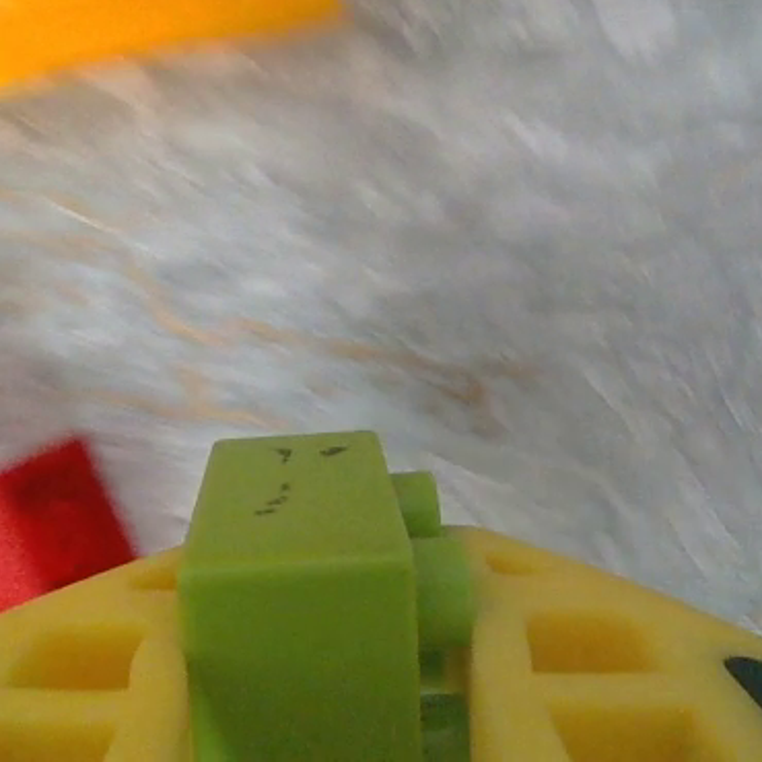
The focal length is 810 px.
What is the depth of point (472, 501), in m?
0.142
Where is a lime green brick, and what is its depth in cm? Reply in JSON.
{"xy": [295, 598], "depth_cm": 6.8}
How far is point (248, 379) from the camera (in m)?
0.149
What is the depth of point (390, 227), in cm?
14.4
